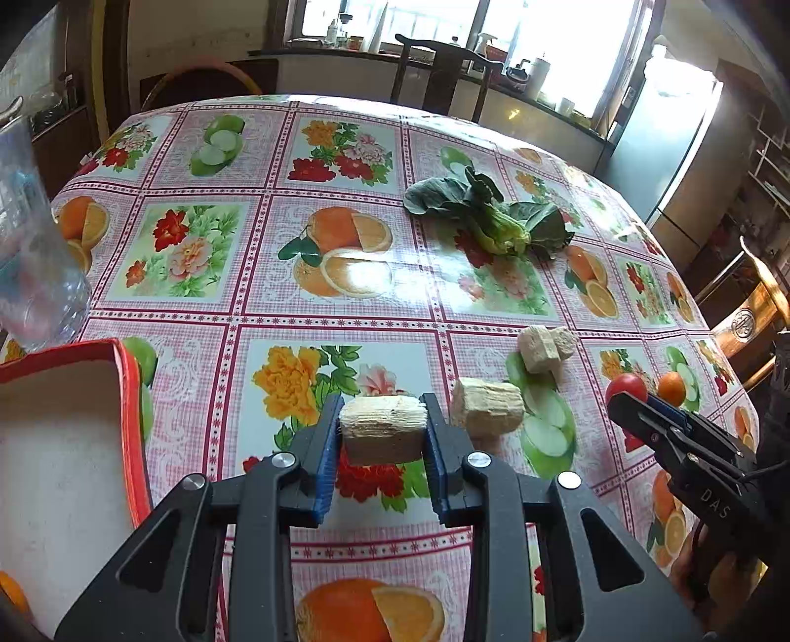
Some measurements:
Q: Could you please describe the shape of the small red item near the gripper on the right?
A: It is round, like a ball.
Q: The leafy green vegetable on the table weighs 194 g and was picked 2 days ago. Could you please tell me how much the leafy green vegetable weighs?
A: 194 g
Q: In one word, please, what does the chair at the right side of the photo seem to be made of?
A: Wood
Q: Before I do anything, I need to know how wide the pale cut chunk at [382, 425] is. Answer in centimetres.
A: About 2.9 centimetres
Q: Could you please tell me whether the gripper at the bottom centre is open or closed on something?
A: Closed on a pale chunk
